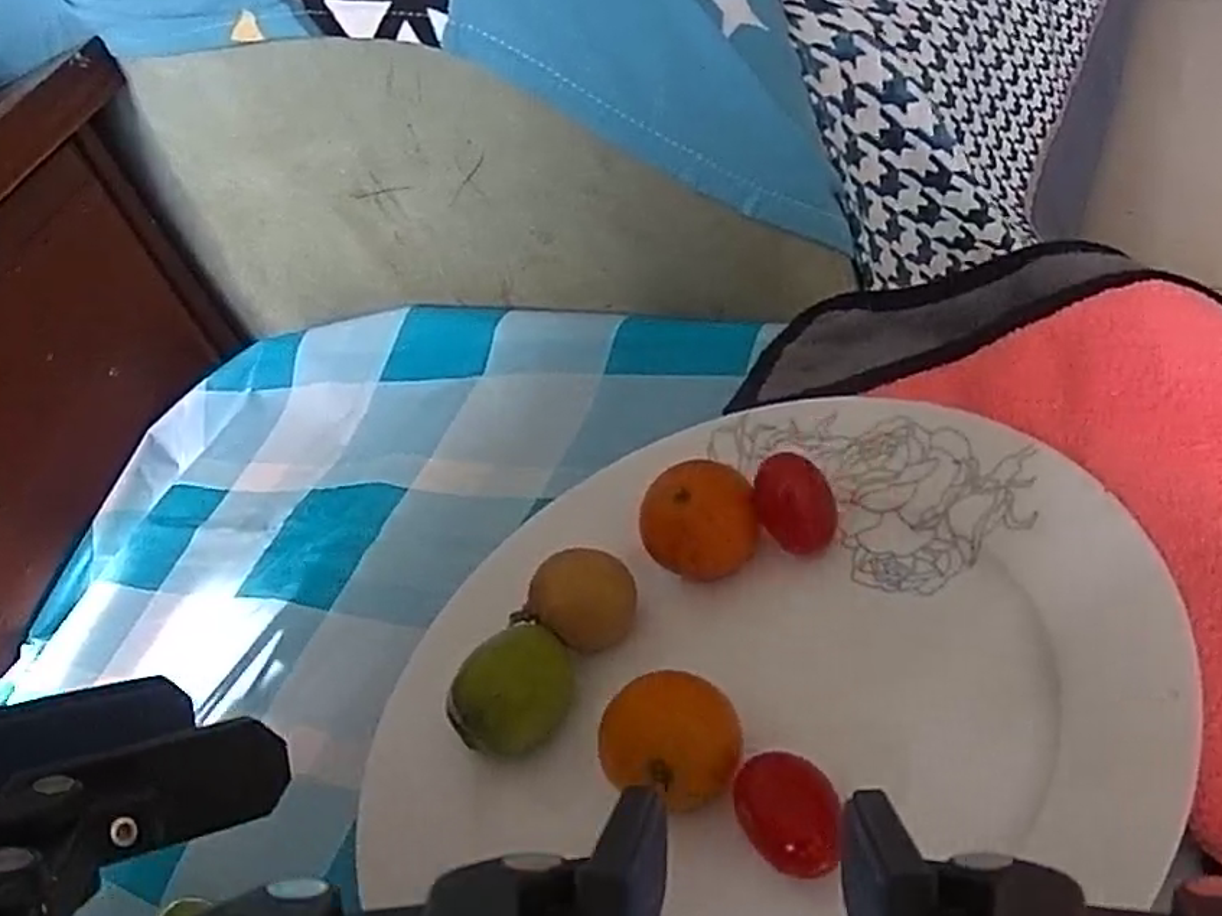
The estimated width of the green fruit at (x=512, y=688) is 1.4 inches.
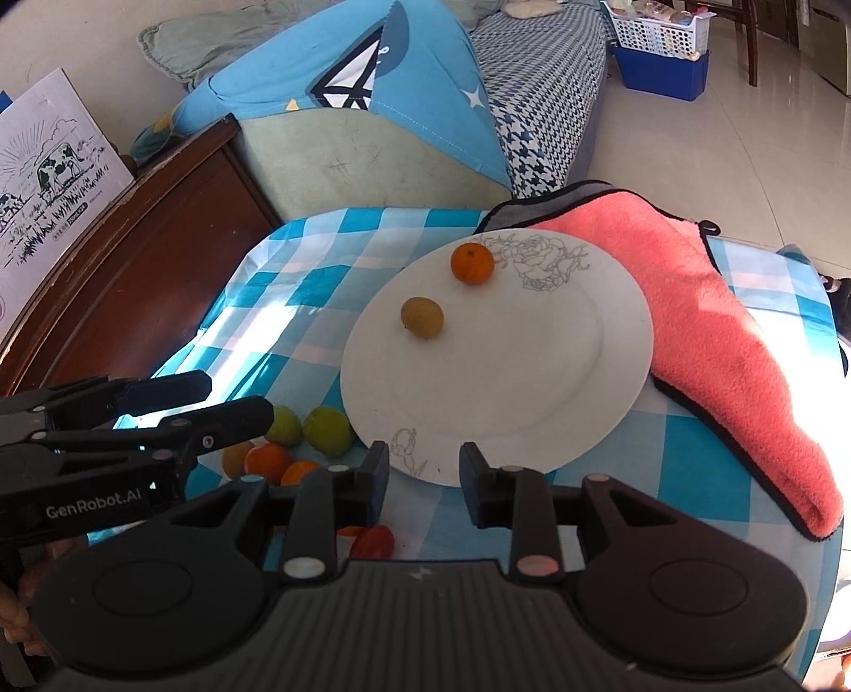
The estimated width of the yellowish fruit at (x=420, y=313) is 1.2 inches.
